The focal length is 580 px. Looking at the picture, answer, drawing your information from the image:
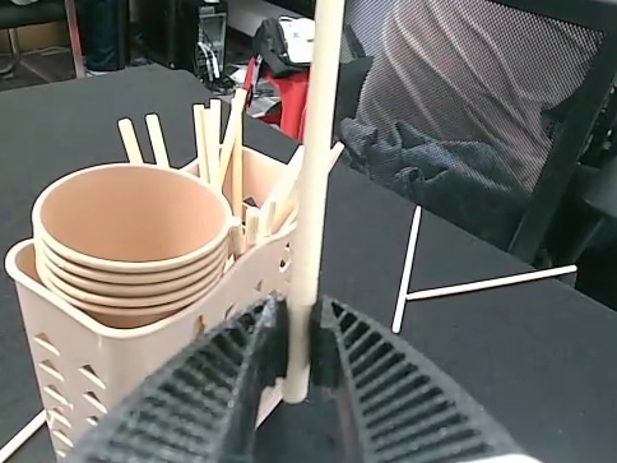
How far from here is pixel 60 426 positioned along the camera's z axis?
27.8 cm

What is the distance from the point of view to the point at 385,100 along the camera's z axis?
904 mm

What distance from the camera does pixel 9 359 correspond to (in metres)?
0.390

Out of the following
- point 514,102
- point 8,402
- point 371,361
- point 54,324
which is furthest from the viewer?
point 514,102

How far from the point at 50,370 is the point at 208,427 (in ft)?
0.623

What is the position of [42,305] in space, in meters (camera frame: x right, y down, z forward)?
(-0.099, 0.027, 0.224)

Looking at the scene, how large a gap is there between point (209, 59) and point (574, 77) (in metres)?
1.977

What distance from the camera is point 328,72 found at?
0.135 meters

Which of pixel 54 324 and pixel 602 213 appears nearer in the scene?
pixel 54 324

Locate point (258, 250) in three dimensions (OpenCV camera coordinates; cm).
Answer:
(-2.2, 0.8, 25.8)

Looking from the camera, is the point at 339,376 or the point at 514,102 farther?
the point at 514,102

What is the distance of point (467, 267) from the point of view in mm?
536

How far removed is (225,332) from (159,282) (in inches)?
3.99

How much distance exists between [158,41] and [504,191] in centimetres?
204.9

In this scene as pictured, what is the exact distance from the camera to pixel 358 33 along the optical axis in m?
0.878

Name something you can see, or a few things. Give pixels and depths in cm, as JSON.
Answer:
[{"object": "chopstick", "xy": [320, 97], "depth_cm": 13.3}]

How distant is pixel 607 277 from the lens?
1.178m

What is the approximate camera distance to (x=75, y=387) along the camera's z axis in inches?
9.77
